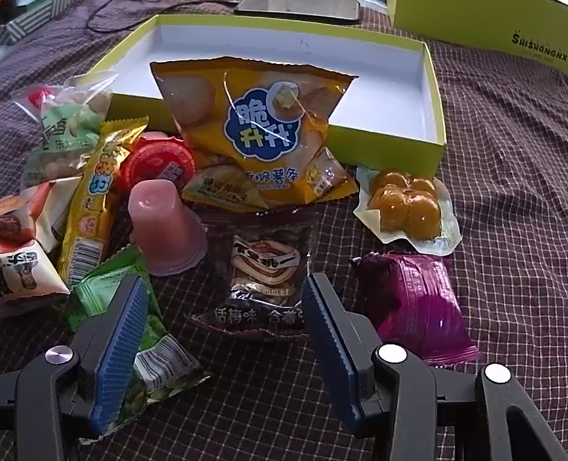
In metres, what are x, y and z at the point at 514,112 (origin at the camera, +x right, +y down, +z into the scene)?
(0.229, -0.103, 0.298)

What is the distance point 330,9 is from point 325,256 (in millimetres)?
356

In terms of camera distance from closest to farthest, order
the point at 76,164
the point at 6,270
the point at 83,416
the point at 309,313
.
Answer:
the point at 83,416, the point at 309,313, the point at 6,270, the point at 76,164

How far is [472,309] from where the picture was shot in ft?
0.603

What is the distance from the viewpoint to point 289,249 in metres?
0.184

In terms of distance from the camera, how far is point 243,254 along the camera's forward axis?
0.175 m

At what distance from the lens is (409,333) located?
150mm

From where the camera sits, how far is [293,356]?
17.0 cm

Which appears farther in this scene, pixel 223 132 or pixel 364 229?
pixel 364 229

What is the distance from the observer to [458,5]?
1.138 feet

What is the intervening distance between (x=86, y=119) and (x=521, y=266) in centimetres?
29.7

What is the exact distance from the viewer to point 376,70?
32.1cm

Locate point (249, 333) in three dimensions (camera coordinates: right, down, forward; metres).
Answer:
(-0.013, 0.042, 0.148)

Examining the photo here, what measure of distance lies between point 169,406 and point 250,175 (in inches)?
4.71

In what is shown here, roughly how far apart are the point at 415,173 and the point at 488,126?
0.396ft

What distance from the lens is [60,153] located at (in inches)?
7.92

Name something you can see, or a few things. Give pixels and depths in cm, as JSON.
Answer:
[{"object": "closed green box", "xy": [483, 10], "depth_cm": 34.2}, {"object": "green packet", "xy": [159, 340], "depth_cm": 15.1}, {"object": "yellow-green tray", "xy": [429, 89], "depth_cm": 27.2}, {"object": "dark plum-candy packet", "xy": [263, 270], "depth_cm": 16.9}, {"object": "purple packet", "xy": [417, 306], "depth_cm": 15.2}]

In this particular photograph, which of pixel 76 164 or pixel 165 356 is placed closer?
pixel 165 356
